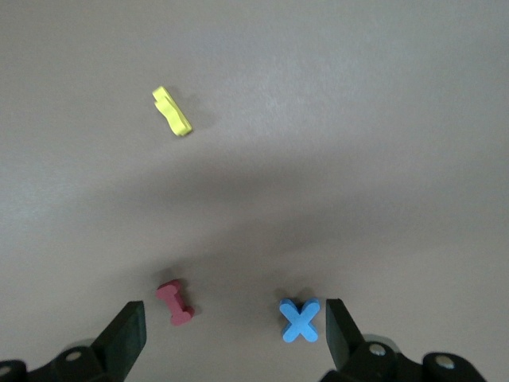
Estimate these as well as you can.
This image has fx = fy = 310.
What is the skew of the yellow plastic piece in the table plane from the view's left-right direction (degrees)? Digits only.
55
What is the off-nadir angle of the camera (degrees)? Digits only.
10
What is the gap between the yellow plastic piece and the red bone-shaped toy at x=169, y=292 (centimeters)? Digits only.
10.4
